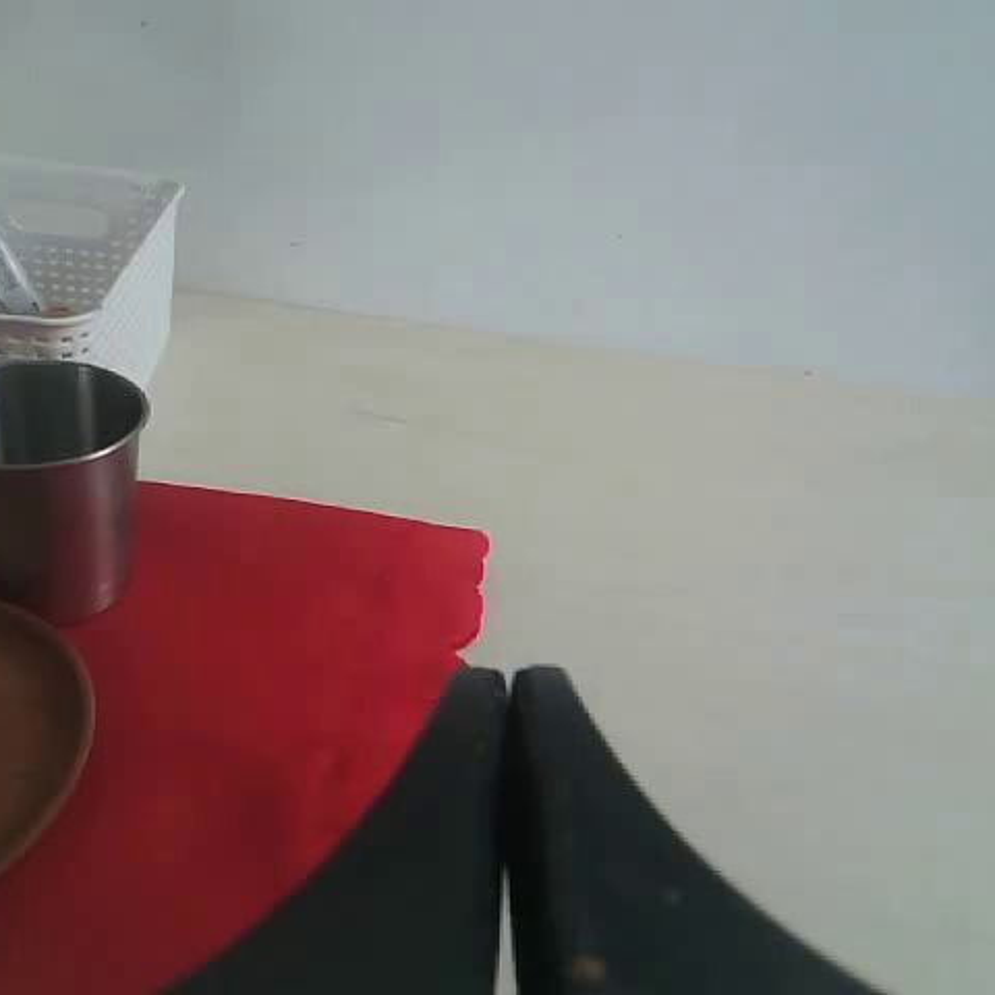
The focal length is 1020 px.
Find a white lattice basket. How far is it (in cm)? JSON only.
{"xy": [88, 233], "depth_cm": 61.5}
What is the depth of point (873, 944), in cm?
32.9
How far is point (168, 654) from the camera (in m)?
0.382
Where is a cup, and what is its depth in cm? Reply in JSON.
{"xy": [34, 440], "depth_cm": 40.9}
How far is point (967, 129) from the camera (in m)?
0.609
